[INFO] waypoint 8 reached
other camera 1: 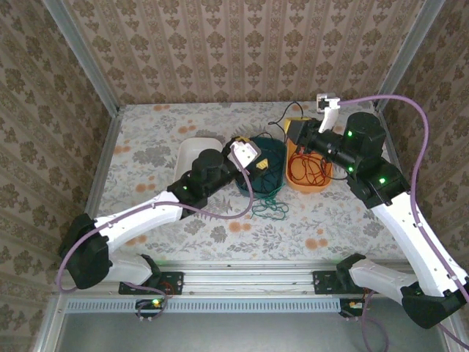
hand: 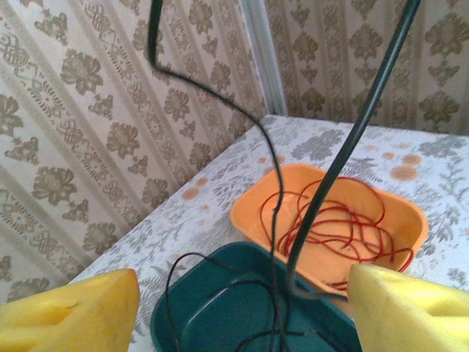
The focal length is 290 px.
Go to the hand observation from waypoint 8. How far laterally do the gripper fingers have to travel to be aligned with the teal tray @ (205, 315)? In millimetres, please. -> Left: 45 millimetres
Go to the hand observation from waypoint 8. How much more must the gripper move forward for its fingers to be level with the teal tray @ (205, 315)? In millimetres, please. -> 192 millimetres
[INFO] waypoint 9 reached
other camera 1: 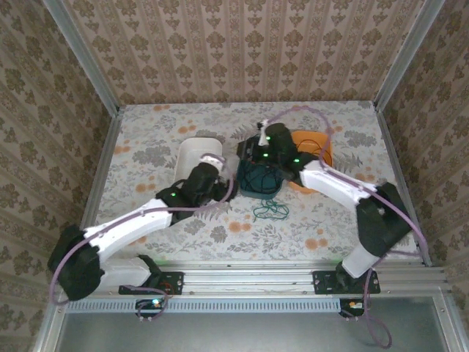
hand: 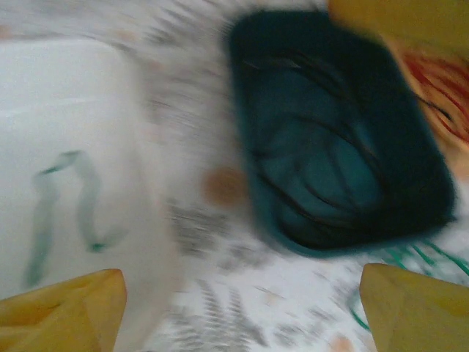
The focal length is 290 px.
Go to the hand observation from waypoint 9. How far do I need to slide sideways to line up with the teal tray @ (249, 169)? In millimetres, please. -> Right: 7 millimetres
